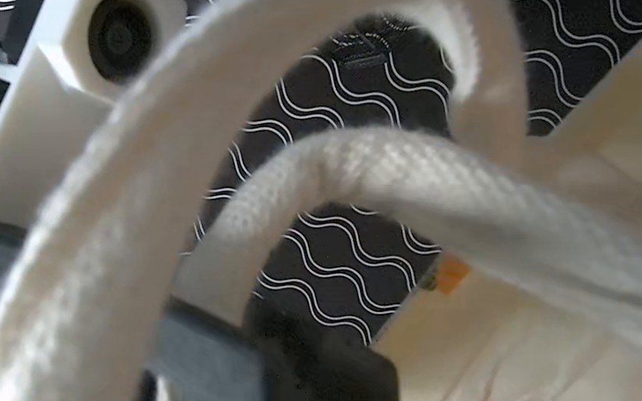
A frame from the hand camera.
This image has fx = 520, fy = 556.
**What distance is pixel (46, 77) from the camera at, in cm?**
Depth: 12.4 cm.

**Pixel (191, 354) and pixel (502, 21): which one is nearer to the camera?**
The nearer one is pixel (191, 354).

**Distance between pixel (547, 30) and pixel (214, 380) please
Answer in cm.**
Around 62.9 cm.

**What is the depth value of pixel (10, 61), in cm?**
Estimated at 12.9 cm.

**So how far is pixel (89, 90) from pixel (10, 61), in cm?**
Around 2.4 cm.

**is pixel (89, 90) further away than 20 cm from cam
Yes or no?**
no

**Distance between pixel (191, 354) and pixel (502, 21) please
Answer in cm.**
8.1 cm

